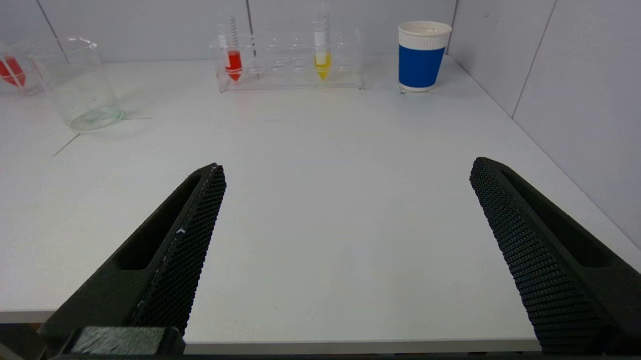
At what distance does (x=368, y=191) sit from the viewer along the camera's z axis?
1.077 ft

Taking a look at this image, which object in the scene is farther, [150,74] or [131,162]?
[150,74]

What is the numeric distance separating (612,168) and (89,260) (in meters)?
0.456

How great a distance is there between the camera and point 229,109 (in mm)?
486

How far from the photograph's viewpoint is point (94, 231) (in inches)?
11.55

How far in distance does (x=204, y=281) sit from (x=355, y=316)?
11.7cm

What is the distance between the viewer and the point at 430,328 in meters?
0.215

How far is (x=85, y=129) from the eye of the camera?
1.463 feet

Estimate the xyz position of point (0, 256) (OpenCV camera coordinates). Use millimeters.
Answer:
(-272, 61, 273)

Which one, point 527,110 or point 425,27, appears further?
point 425,27

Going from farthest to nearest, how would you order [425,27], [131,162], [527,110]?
[425,27]
[527,110]
[131,162]

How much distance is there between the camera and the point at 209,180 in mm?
110

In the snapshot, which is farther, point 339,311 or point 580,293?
point 339,311

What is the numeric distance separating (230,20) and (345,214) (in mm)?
369

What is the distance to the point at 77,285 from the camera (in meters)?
0.248

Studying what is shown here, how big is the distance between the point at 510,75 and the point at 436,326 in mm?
380

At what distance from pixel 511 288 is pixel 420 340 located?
8.3cm

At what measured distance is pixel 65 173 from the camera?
367 mm

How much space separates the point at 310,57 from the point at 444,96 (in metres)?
0.225

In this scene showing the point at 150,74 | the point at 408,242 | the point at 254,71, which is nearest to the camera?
the point at 408,242

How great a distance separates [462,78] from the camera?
1.832ft

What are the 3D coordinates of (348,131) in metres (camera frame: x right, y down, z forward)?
(0.033, -0.068, 0.425)

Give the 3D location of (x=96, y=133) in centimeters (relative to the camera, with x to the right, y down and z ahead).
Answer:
(-30.8, -6.9, 44.0)
